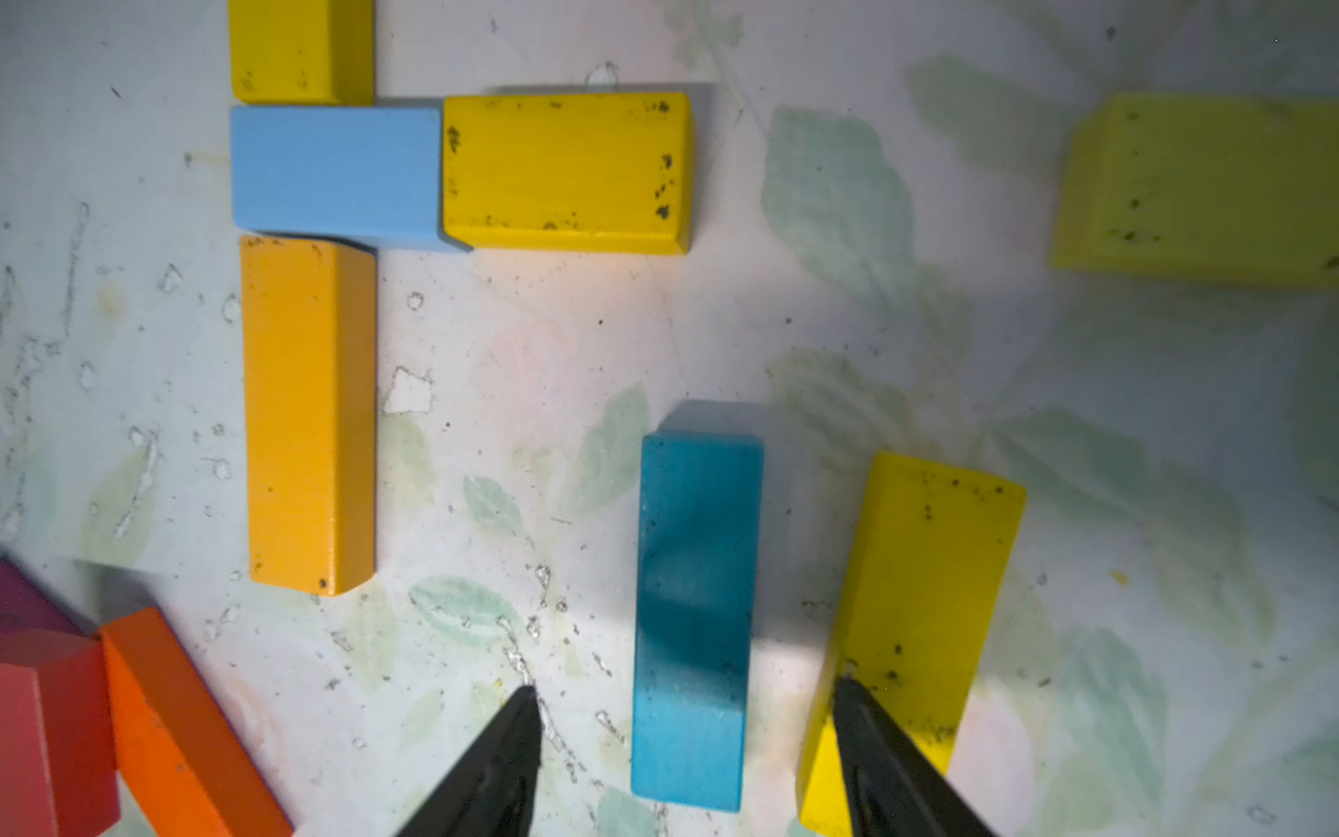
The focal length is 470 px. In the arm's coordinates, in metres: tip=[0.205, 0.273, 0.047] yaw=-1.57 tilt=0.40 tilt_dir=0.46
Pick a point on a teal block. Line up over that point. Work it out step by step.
Teal block: at (692, 615)
Going straight down, the gripper lands at: (689, 647)
Offset right in the image: about 0.001 m
Offset up in the image: about 0.008 m
Image right, in the arm's axes = (cos(yaw), sin(yaw)) = (cos(-1.57), sin(-1.57)) = (0.001, -1.000)
Image up, in the arm's axes = (-sin(yaw), cos(yaw)) = (1.000, 0.001)
Move = offset right * image right + offset up * image up = 0.001 * (0.001, -1.000) + 0.008 * (1.000, 0.001) = (0.008, -0.001) m
Target = tip + move = (0.205, 0.273) + (0.008, -0.001) = (0.213, 0.272) m
Length of the move = sqrt(0.008^2 + (-0.001)^2) = 0.008 m
Already lined up (within 0.02 m)? 0.008 < 0.02, so yes
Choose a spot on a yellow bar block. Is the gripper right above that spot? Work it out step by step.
Yellow bar block: at (565, 175)
Going straight down, the gripper lands at: (689, 647)
Offset right in the image: about -0.030 m
Offset up in the image: about 0.104 m
Image right, in the arm's axes = (cos(yaw), sin(yaw)) = (cos(-1.57), sin(-1.57)) = (0.001, -1.000)
Image up, in the arm's axes = (-sin(yaw), cos(yaw)) = (1.000, 0.001)
Move = offset right * image right + offset up * image up = -0.030 * (0.001, -1.000) + 0.104 * (1.000, 0.001) = (0.104, 0.030) m
Target = tip + move = (0.205, 0.273) + (0.104, 0.030) = (0.309, 0.303) m
Length of the move = sqrt(0.104^2 + 0.030^2) = 0.108 m
Lined up (within 0.02 m)? 0.108 >= 0.02, so no
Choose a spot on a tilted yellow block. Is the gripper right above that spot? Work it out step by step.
Tilted yellow block: at (919, 615)
Going straight down, the gripper lands at: (689, 647)
Offset right in the image: about 0.052 m
Offset up in the image: about 0.011 m
Image right, in the arm's axes = (cos(yaw), sin(yaw)) = (cos(-1.57), sin(-1.57)) = (0.001, -1.000)
Image up, in the arm's axes = (-sin(yaw), cos(yaw)) = (1.000, 0.001)
Move = offset right * image right + offset up * image up = 0.052 * (0.001, -1.000) + 0.011 * (1.000, 0.001) = (0.011, -0.052) m
Target = tip + move = (0.205, 0.273) + (0.011, -0.052) = (0.216, 0.221) m
Length of the move = sqrt(0.011^2 + (-0.052)^2) = 0.053 m
Lined up (within 0.02 m)? 0.053 >= 0.02, so no
